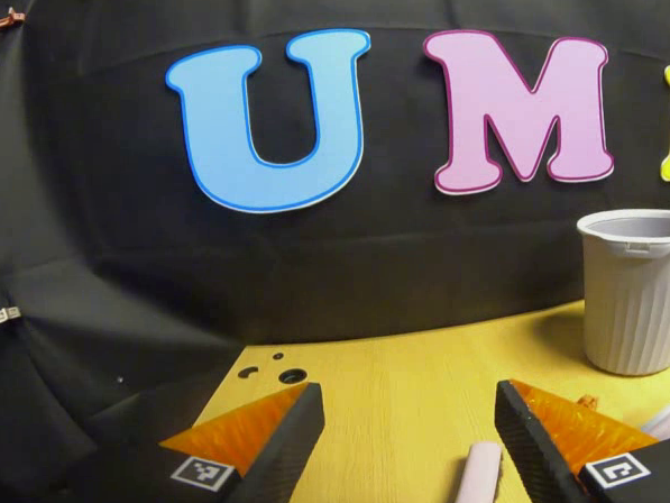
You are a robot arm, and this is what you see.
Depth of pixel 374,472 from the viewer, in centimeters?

35.0 centimeters

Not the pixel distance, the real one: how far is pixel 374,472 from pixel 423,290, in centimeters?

35.2 centimeters

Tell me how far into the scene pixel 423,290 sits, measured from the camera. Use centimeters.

59.7 centimeters

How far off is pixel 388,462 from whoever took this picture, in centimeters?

36.2 centimeters

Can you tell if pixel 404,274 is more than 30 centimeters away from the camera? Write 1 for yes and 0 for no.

1

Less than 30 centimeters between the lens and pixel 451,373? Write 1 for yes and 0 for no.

0

